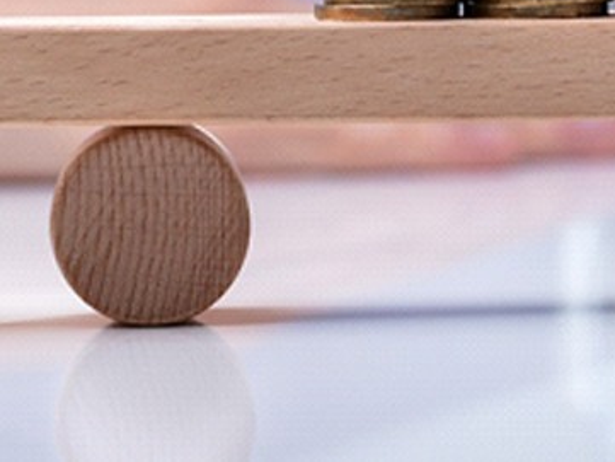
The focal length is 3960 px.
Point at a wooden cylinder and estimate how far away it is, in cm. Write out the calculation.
Position in the image: (150, 224)
Opposite edges: (128, 323), (171, 127)
Span in the image = √((171 − 128)² + (323 − 127)²) = 201 px
Physical span ≈ 3.4 cm
Distance = focal length × physical span / span in the image = 3960 × 3.4 / 201 = 67.0 cm
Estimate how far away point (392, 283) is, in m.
0.71
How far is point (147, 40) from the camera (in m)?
0.67
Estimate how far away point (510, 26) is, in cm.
67.3
